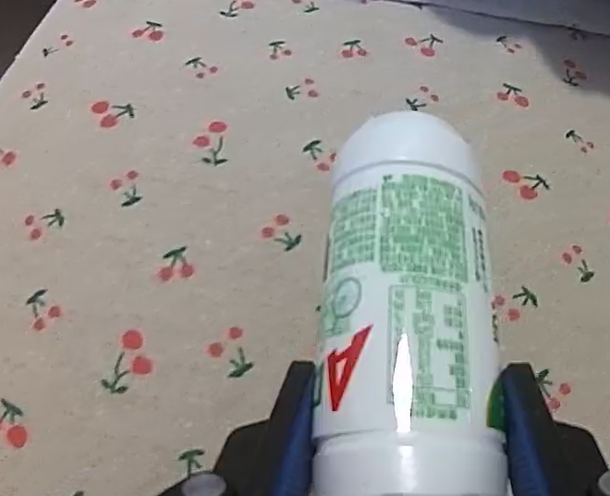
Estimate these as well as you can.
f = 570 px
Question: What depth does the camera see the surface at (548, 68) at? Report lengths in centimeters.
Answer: 22.7 centimeters

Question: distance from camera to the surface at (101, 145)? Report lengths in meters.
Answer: 0.187 meters

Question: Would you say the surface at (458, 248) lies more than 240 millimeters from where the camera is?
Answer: No

